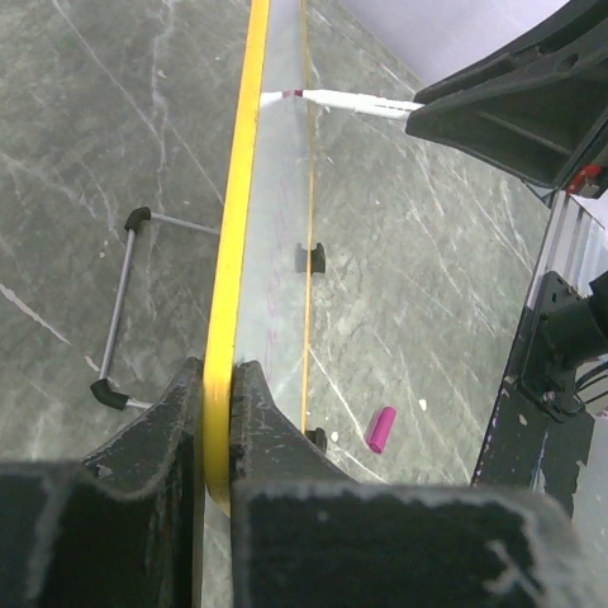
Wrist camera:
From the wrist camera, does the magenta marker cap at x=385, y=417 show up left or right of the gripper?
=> The answer is right.
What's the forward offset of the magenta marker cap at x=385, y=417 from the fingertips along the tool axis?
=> Looks like 5.5 in.
